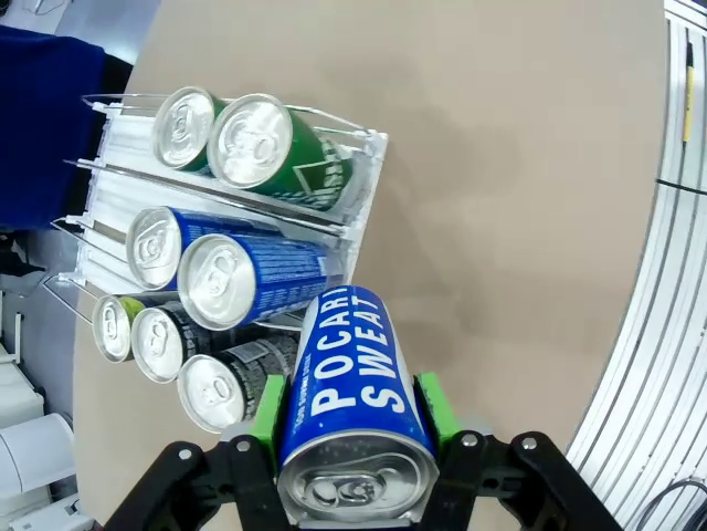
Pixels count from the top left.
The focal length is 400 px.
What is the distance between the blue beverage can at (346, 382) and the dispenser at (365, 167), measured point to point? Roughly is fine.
9 inches.
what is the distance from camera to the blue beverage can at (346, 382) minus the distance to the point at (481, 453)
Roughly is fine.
1 inch.
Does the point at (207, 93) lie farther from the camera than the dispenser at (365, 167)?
No.
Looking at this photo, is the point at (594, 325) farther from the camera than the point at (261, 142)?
Yes.
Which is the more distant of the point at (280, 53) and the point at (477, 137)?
The point at (280, 53).
